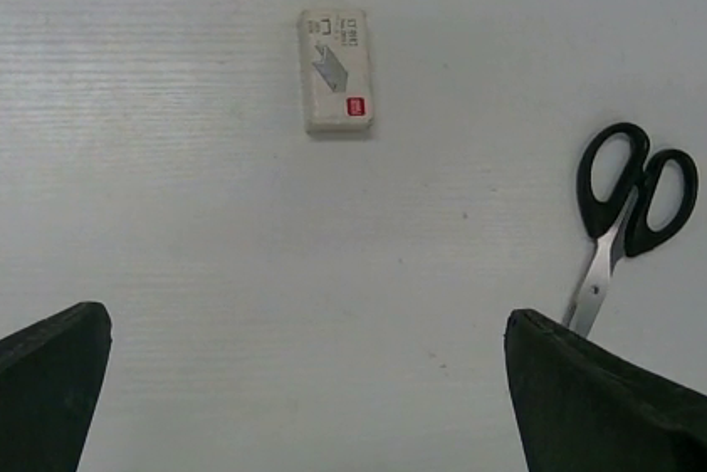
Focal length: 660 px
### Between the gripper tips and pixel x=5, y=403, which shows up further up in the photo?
In the photo, the gripper tips appear further up.

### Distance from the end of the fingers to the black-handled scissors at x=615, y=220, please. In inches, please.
Around 9.2 inches to the black-handled scissors at x=615, y=220.

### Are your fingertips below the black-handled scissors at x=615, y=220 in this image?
Yes.

